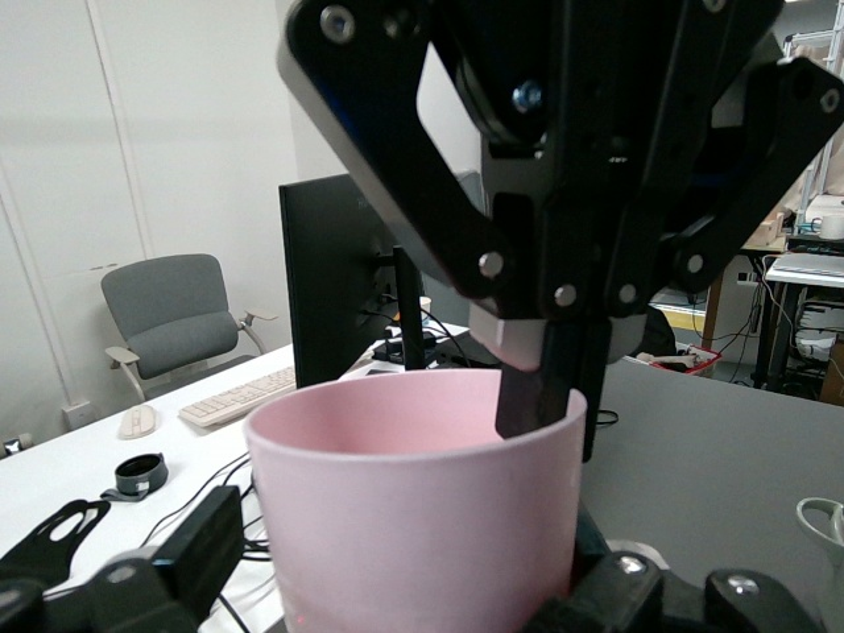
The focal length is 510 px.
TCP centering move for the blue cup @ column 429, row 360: Blue cup not visible.
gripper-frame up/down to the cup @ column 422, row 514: 3.4 centimeters up.
